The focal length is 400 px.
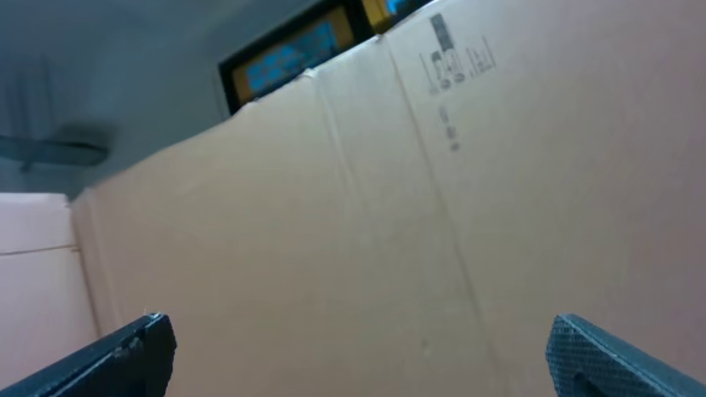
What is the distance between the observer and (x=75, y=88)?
2.772 metres

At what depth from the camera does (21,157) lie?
286.0cm

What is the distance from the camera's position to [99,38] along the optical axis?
2.442 metres

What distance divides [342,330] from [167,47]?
2.623 metres

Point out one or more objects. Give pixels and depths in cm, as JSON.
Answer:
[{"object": "cardboard panel", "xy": [396, 219], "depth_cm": 66.1}]

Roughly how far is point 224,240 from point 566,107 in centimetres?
65.3

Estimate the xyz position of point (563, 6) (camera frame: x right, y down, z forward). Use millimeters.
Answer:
(295, -270, 542)

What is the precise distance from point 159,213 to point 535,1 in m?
0.816

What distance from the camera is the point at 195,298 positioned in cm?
83.8

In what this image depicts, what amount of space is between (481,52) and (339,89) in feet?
0.777

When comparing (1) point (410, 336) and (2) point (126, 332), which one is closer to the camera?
(2) point (126, 332)

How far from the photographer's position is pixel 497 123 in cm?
58.6

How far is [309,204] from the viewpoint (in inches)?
28.44

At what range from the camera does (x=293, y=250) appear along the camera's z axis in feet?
2.435

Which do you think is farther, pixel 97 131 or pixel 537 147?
pixel 97 131

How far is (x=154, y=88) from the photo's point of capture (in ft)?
9.162

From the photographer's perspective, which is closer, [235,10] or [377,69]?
[377,69]

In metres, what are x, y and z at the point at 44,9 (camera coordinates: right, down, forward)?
(-1.723, -1.059, 2.178)
